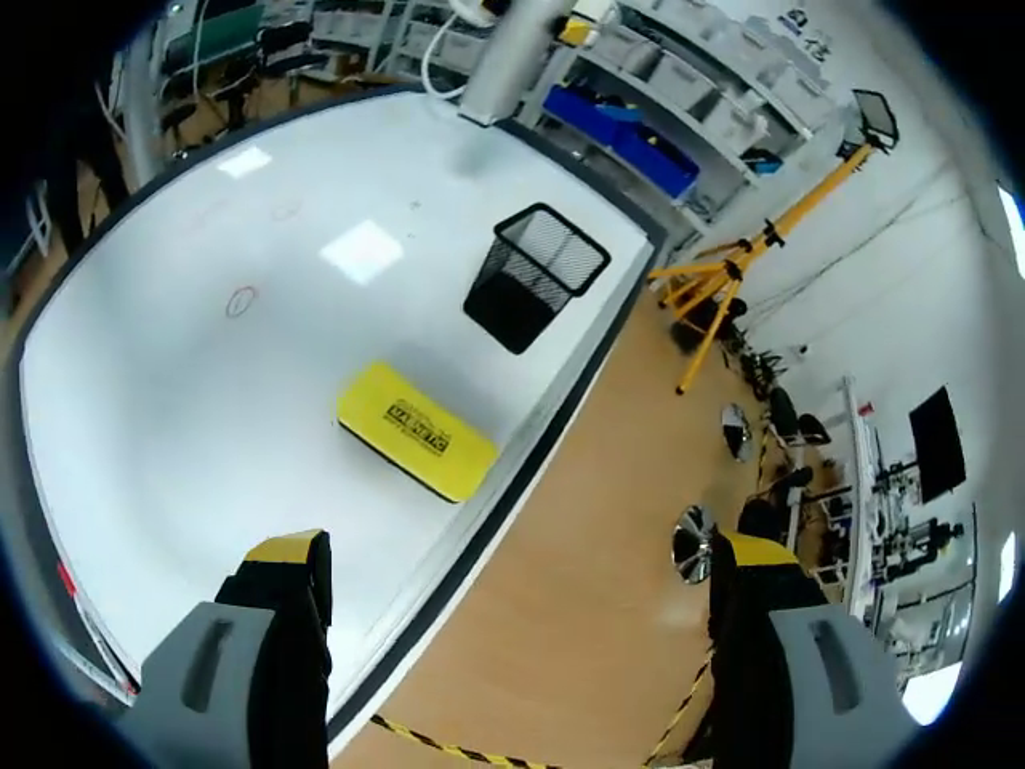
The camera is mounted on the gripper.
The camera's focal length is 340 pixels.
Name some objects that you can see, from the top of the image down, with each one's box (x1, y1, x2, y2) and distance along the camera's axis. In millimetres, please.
blue plastic bin: [543, 87, 626, 146], 1217 mm
blue plastic bin: [613, 128, 700, 199], 1273 mm
black mesh pen holder: [463, 203, 610, 354], 286 mm
yellow magnetic eraser: [336, 362, 498, 501], 209 mm

